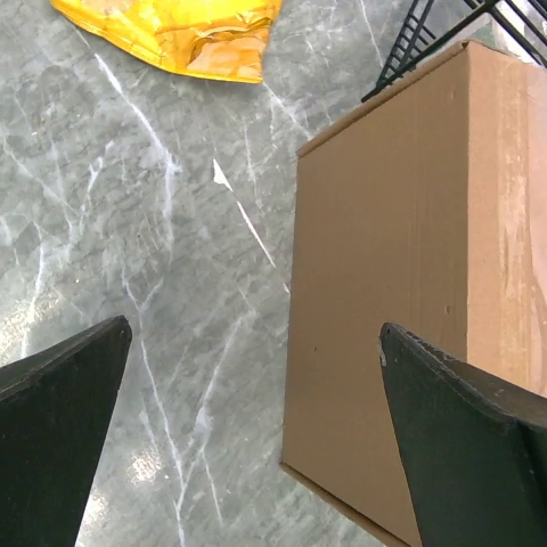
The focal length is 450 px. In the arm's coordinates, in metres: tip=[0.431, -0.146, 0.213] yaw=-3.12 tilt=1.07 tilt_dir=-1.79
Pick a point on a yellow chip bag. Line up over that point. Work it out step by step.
Yellow chip bag: at (204, 39)
Spot straight below the gripper: (158, 334)
Error right in the picture ≈ 0.019 m
Error up in the picture ≈ 0.224 m
Picture right, in the arm's axes = (cos(yaw), sin(yaw)) = (cos(-3.12), sin(-3.12)) = (-1.000, -0.022)
Picture up, in the arm's axes = (-sin(yaw), cos(yaw)) = (0.022, -1.000)
Move = error right * picture right + error up * picture up = 0.019 * (-1.000, -0.022) + 0.224 * (0.022, -1.000) = (-0.014, -0.224) m
New position = tip + move = (0.431, -0.146) + (-0.014, -0.224) = (0.417, -0.370) m
Distance to move = sqrt((-0.014)^2 + (-0.224)^2) = 0.224 m
Lined up to begin with (within 0.02 m)? 0.224 >= 0.02, so no
